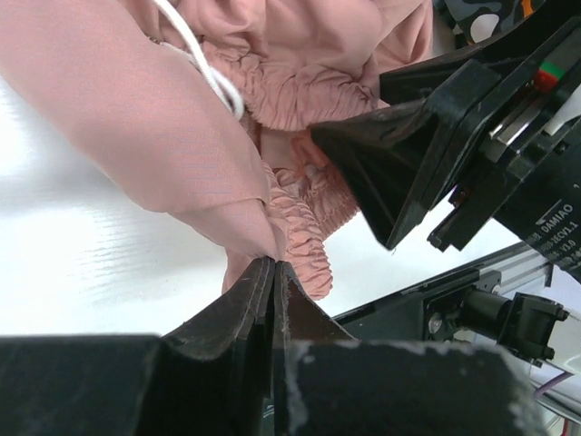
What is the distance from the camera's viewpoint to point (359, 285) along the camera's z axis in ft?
1.476

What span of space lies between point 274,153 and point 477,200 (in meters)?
0.135

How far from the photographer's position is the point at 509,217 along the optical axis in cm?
14.9

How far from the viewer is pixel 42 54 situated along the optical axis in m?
0.142

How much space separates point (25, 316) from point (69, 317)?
1.04 inches

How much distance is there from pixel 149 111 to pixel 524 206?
0.141 metres

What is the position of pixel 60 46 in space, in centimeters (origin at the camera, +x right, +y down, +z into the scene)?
(-8.3, -6.2, 14.0)

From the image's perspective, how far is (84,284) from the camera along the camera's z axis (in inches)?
10.88

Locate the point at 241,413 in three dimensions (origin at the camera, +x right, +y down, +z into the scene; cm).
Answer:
(-0.8, 3.3, 6.5)

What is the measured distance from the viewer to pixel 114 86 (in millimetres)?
144

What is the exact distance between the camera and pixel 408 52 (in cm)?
31.7

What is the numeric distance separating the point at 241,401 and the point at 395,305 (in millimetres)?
456

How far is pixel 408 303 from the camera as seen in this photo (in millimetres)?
507

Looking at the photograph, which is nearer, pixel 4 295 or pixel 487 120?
pixel 487 120

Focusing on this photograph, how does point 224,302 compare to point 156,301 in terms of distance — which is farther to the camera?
point 156,301

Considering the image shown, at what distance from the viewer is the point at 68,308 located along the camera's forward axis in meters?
0.272

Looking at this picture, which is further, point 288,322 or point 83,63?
point 83,63
